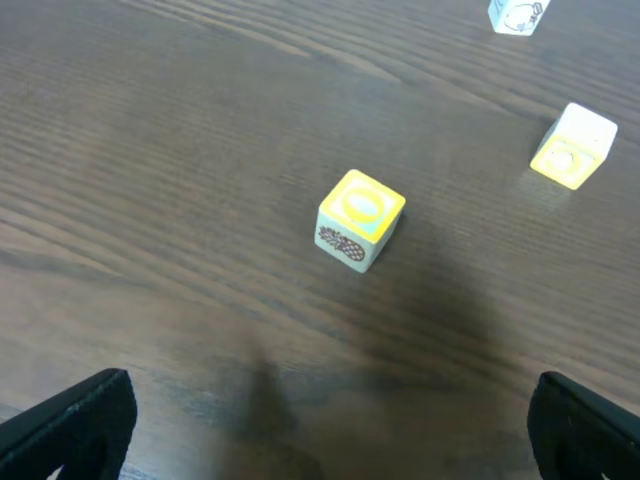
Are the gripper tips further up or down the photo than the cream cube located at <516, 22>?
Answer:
down
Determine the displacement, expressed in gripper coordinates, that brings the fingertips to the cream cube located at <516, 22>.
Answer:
138 mm to the right; 78 mm up; 284 mm forward
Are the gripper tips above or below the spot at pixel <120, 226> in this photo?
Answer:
below
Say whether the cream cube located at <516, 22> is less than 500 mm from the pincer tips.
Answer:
yes
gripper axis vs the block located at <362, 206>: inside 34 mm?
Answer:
yes
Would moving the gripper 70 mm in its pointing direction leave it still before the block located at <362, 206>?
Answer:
yes
